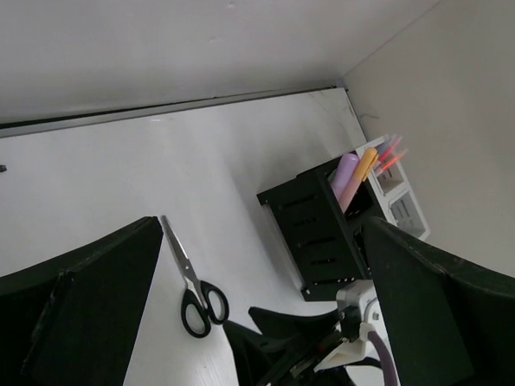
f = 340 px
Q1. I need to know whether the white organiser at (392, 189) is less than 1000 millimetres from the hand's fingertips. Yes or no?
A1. yes

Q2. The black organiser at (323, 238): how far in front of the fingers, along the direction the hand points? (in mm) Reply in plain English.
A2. Approx. 156 millimetres.

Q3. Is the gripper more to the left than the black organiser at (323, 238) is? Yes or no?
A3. yes

